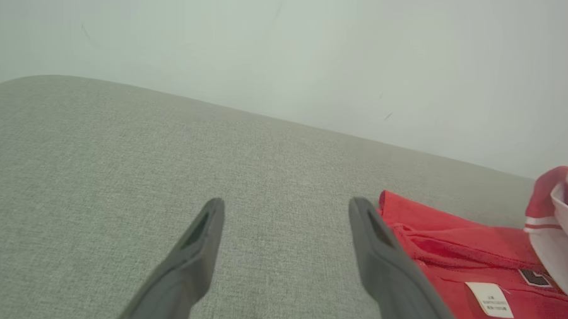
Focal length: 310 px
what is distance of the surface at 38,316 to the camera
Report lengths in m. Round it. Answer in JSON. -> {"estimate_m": 0.15}
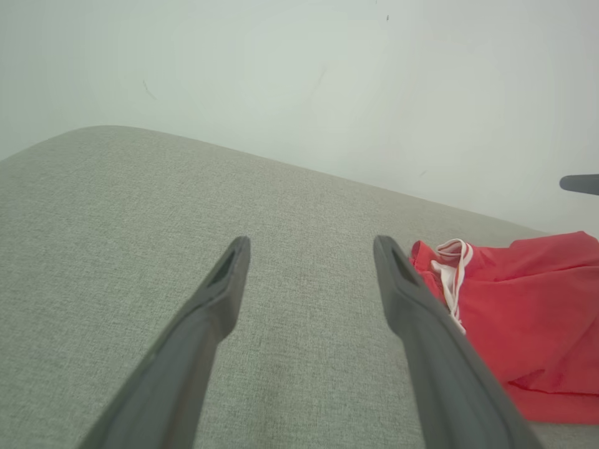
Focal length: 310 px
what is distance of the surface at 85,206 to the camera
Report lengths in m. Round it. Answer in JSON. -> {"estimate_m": 0.28}
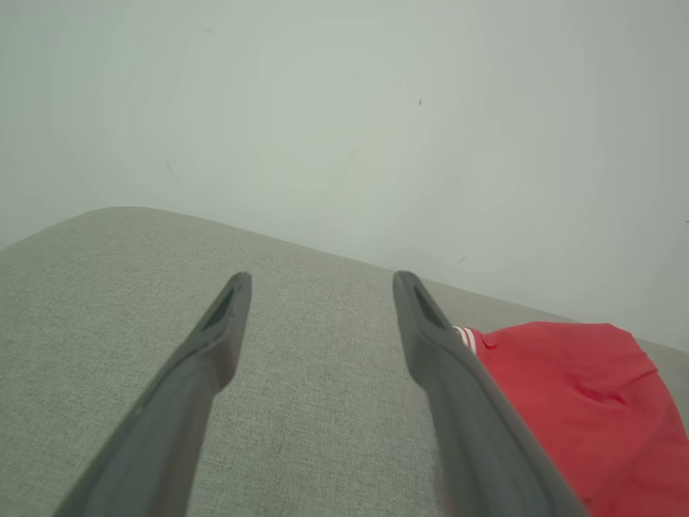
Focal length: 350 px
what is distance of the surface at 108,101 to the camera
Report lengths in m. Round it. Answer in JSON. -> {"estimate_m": 0.57}
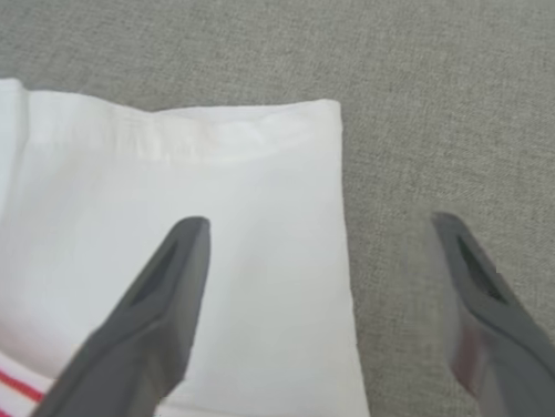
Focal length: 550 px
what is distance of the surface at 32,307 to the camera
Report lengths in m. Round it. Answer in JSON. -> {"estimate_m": 0.16}
